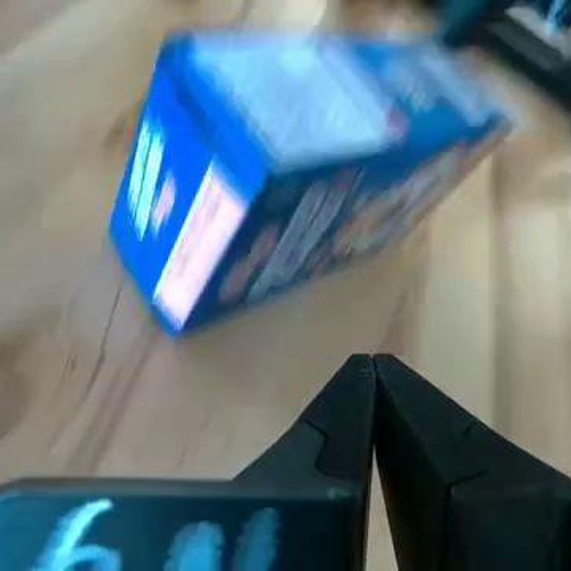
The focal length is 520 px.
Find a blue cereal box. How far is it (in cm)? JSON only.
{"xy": [314, 134], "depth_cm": 11.9}
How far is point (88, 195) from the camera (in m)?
0.167
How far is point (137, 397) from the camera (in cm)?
14.0
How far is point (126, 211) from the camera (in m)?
0.145
